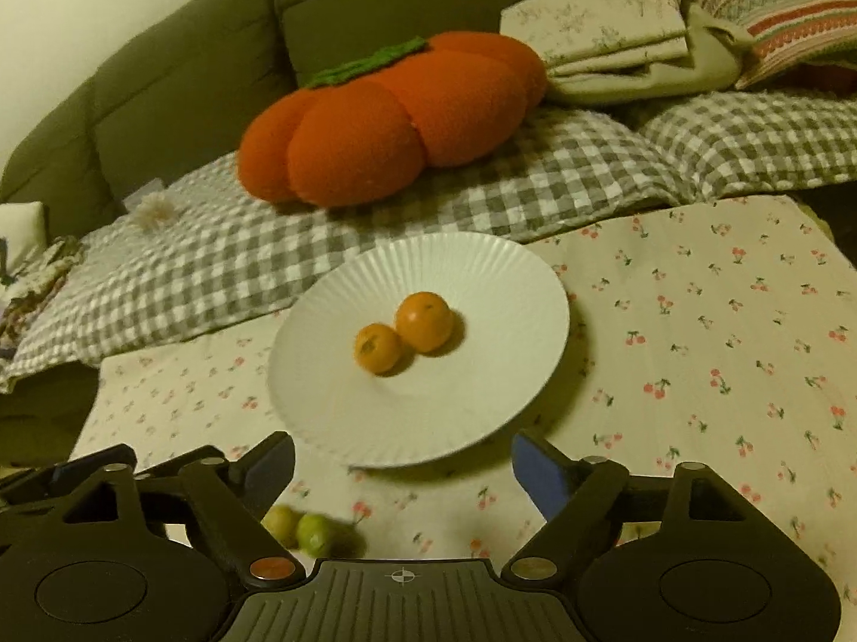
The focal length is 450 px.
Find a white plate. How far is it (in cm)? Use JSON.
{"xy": [441, 404], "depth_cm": 27.9}
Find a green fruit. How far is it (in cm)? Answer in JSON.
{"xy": [315, 531], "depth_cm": 22.8}
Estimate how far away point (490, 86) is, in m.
0.347
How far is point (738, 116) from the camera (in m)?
0.337
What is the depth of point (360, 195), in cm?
38.2
